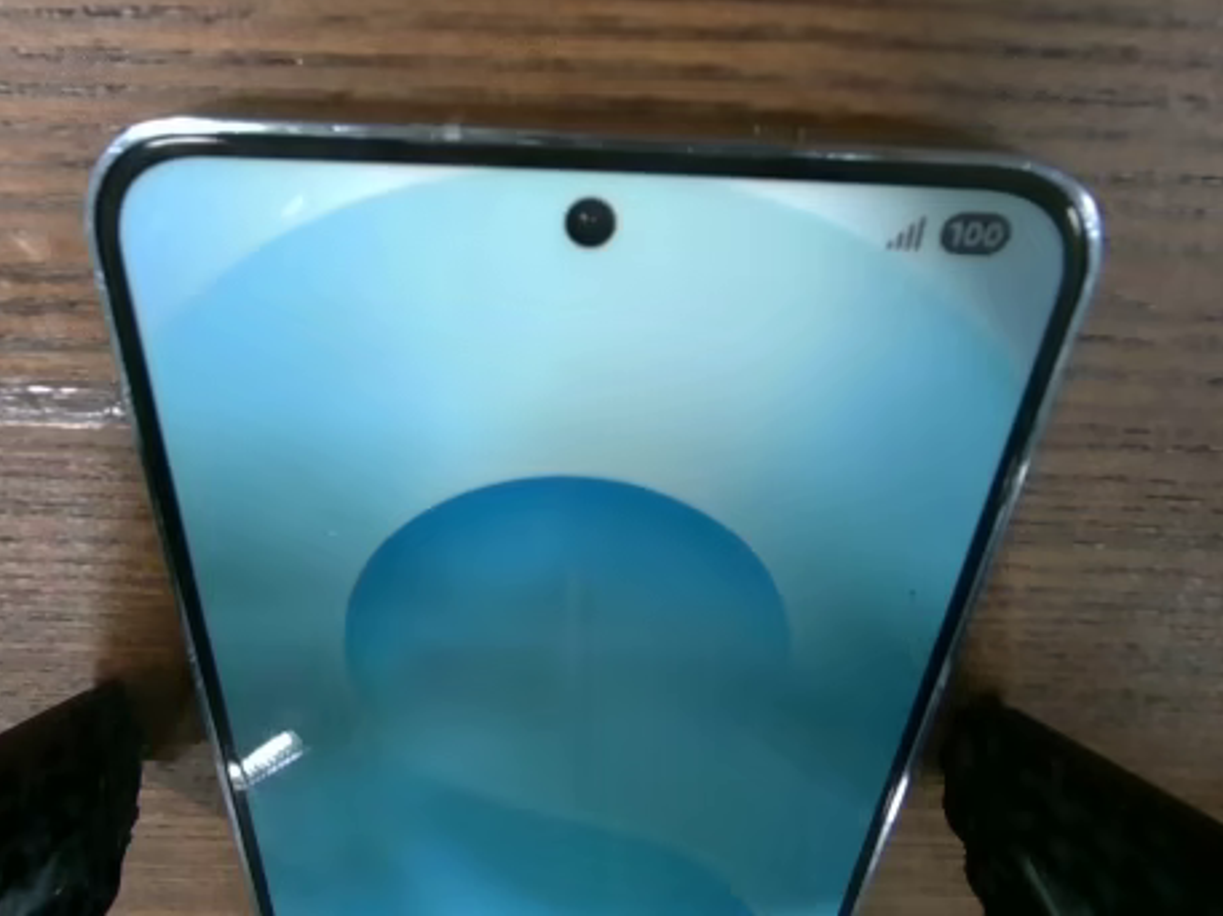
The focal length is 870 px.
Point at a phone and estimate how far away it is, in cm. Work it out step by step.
Location: (587, 397)
Endpoints: (158, 514), (993, 543)
Size in pixels = √((993 - 158)² + (543 - 514)²) = 836 px
True size ≈ 7.8 cm
Distance from the camera = focal length × true size / size in pixels = 870 × 7.8 / 836 = 8.1 cm
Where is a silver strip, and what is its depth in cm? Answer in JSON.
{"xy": [188, 127], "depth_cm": 6.7}
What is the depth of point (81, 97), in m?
0.07
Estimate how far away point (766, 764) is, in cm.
9.5
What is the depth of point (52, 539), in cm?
8.7
